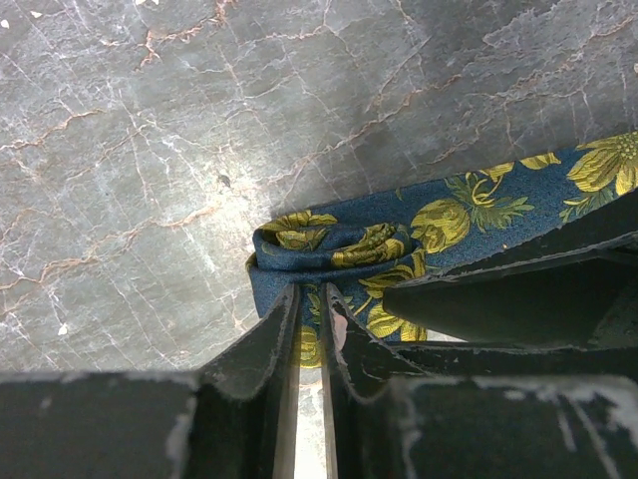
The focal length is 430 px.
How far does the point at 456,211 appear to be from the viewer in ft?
0.550

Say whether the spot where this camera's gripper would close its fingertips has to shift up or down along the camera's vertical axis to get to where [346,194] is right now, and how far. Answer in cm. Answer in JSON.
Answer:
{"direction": "up", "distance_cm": 3.8}

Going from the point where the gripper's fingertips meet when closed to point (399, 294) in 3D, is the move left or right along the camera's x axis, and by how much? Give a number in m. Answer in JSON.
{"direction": "right", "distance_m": 0.029}

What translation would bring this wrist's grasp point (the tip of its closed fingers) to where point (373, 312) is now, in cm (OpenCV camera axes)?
(2.2, 0.7, 0.3)

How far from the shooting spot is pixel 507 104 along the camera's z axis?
169 mm

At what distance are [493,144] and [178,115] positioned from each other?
12.7 cm

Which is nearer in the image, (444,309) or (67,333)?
(444,309)

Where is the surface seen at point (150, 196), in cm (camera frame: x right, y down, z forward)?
(-7.2, -1.9, 18.3)

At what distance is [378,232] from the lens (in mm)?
155

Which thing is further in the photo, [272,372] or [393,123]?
[393,123]

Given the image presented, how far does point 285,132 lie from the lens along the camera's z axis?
174 millimetres

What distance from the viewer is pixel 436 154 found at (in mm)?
174

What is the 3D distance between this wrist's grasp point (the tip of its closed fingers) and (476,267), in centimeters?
5.7

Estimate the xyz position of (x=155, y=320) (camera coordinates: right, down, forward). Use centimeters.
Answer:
(-7.6, 3.8, 19.9)

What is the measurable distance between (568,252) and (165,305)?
0.537 ft

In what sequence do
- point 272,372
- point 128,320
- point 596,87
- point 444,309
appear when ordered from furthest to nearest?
point 128,320
point 596,87
point 444,309
point 272,372

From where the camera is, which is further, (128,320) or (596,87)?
(128,320)

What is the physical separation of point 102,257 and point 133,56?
8.7 centimetres

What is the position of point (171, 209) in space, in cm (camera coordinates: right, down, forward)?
(-6.3, -1.3, 18.4)

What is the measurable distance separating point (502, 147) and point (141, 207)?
15.2 cm

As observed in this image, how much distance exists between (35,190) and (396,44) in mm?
162

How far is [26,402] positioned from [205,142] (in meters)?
0.155

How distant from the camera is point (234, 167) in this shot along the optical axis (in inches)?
7.03

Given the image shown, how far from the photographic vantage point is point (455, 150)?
0.174 m

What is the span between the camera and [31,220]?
18.7 cm

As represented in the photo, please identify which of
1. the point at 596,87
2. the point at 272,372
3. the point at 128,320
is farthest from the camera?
the point at 128,320

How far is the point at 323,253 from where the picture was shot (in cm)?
14.7
